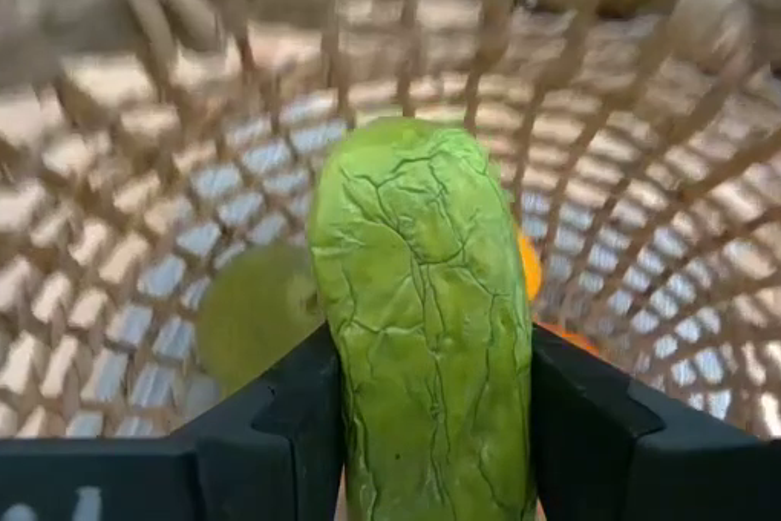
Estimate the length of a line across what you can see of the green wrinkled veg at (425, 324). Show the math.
Physical size ≈ 3.5 cm
Opposite edges: (332, 337), (528, 310)
Size in pixels = √((528 - 332)² + (337 - 310)²) = 198 px
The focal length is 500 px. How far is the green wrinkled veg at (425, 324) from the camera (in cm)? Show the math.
Depth = focal length × physical size / size in pixels = 500 × 3.5 / 198 = 8.8 cm
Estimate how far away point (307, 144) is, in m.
0.218
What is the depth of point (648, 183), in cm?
22.2
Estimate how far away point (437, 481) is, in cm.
8.4
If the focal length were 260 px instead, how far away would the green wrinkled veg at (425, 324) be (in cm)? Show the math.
Depth = focal length × physical size / size in pixels = 260 × 3.5 / 198 = 4.6 cm
